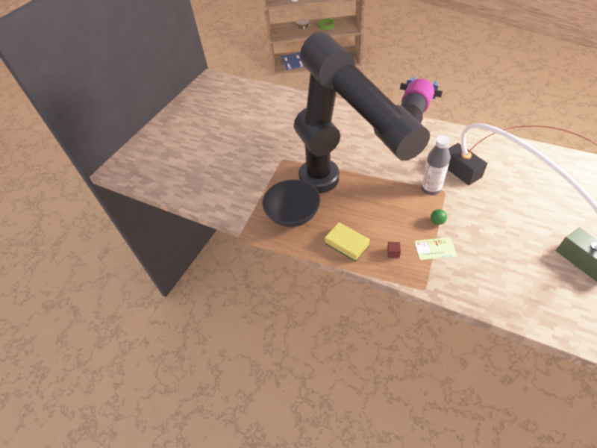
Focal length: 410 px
[request] The bottle at <436, 167> and the spot at <351, 287>: which of them is farther from the lens?
[reply] The spot at <351, 287>.
[request] The block at <393, 249> and the bowl at <291, 202>: which of them is farther from the lens?
[reply] The bowl.
[request] The spot at <113, 241> and the sponge at <347, 242>: which of them is farther from the lens?
[reply] The spot at <113, 241>.
[request] The spot at <366, 239> and the spot at <93, 93>: which of them is farther from the lens?
[reply] The spot at <93, 93>.
[request] The spot at <136, 73> and the spot at <424, 84>: which of them is farther from the lens?
[reply] The spot at <136, 73>.
[request] How far are the block at <393, 249> and the bottle at <436, 167> from each other? (Unit: millimetres) No need to be exact.
[reply] 237 mm.
[request] What's the depth to the spot at <374, 308>? (Unit: millimetres) No need to be exact.
[reply] 1690 mm.
